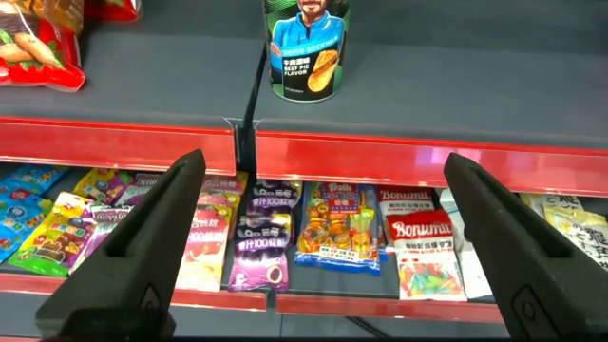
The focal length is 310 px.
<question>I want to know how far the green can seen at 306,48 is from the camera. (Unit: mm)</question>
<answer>229 mm</answer>
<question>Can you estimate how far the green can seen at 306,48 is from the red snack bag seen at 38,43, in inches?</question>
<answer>9.3 in</answer>
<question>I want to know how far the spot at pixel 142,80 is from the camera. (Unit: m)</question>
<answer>0.285 m</answer>
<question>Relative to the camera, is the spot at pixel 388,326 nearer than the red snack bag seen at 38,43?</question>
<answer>no</answer>
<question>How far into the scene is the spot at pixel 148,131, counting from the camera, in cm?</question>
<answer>25.2 cm</answer>
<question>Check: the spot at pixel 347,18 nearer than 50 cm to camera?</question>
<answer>yes</answer>
